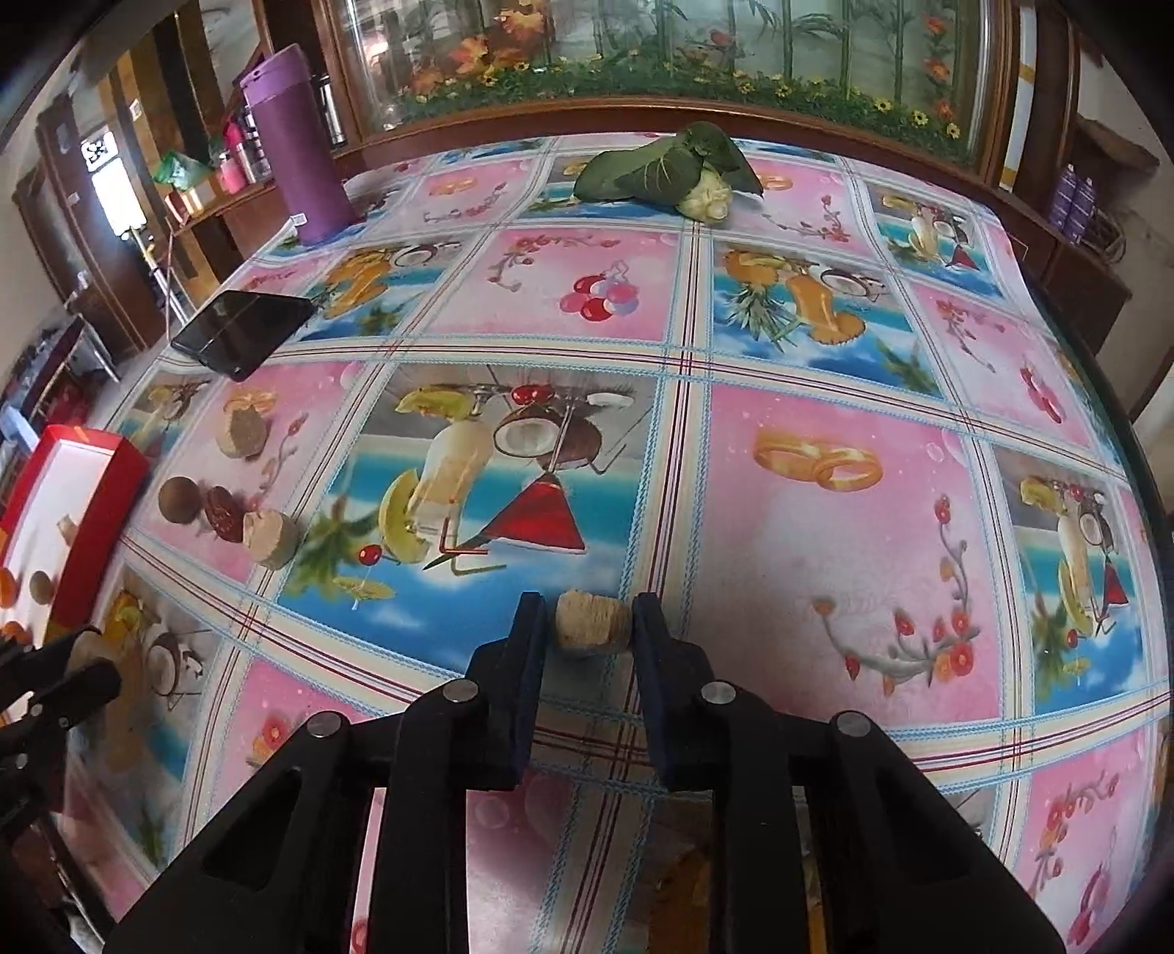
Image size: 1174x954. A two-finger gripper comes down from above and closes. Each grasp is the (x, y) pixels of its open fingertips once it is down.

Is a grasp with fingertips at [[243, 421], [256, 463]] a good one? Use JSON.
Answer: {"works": true}

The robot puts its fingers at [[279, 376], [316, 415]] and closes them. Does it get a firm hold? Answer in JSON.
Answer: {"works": false, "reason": "misses"}

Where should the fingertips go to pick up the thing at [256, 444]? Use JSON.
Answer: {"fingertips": [[215, 462], [277, 432]]}

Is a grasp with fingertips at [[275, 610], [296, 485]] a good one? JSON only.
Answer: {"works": true}

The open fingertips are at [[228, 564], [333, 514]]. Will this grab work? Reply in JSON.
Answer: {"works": true}

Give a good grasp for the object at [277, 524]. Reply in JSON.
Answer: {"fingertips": [[247, 587], [307, 498]]}

